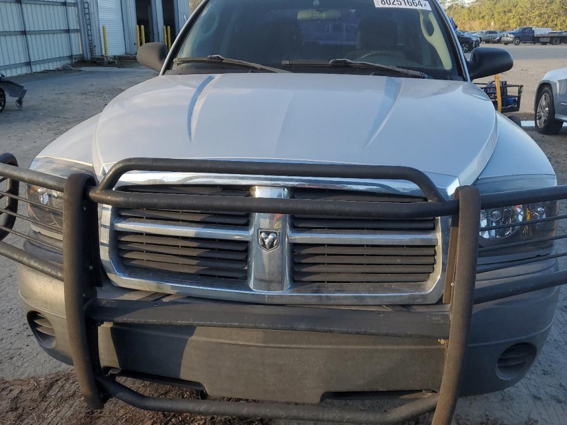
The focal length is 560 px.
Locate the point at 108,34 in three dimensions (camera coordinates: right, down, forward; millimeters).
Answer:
(-7963, -8123, 25620)

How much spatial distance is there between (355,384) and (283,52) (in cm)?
209

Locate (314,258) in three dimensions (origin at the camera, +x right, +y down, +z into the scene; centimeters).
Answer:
(10, 15, 186)

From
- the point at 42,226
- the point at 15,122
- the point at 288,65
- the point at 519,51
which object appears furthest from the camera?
the point at 519,51

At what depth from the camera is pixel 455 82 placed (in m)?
2.93

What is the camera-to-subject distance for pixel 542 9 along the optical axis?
254 feet

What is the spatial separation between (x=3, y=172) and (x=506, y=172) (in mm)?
1877

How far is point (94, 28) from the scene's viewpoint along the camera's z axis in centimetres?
2392

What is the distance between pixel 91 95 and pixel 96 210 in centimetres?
1299

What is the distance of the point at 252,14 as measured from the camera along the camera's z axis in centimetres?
351

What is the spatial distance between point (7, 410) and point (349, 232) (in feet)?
6.00

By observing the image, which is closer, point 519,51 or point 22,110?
point 22,110

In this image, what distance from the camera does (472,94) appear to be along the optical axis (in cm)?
270

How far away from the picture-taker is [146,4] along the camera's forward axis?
32351 millimetres

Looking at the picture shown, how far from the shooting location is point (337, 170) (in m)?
1.69

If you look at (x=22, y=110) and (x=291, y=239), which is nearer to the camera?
(x=291, y=239)

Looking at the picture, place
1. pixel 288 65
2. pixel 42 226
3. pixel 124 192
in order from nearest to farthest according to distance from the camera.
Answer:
pixel 124 192, pixel 42 226, pixel 288 65

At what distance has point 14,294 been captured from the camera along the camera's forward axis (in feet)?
12.0

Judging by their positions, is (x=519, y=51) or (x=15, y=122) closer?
(x=15, y=122)

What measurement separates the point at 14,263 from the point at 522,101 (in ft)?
40.0

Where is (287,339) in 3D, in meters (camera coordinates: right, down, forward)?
(0.01, 0.41, 1.79)

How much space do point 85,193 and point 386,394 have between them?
1213mm

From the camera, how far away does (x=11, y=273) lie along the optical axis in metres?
4.00
